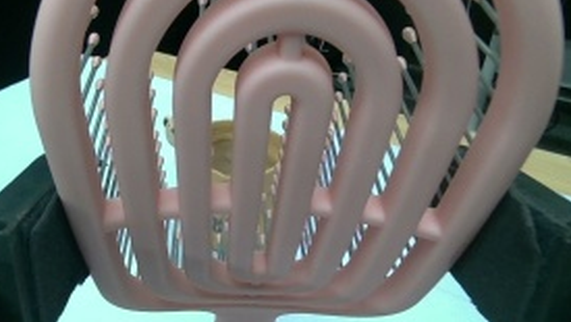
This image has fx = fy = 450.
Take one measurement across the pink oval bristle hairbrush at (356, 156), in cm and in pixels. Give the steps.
True span ≈ 7.5 cm
Edge pixels: (48, 156), (524, 156)
Apparent span = 524 - 48 = 476 px
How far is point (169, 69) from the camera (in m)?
0.629
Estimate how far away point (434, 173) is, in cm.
7.2
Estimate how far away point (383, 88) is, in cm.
6.6
